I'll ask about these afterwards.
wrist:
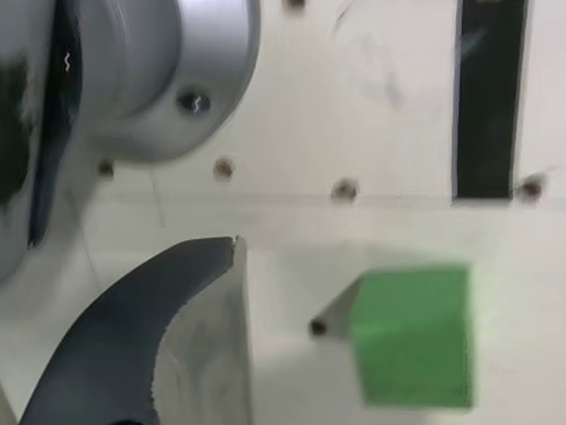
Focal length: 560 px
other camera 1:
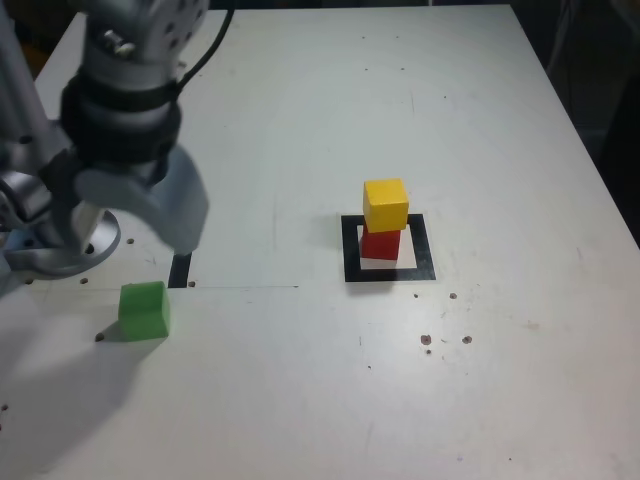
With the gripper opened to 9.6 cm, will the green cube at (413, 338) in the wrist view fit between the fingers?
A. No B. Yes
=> B. Yes
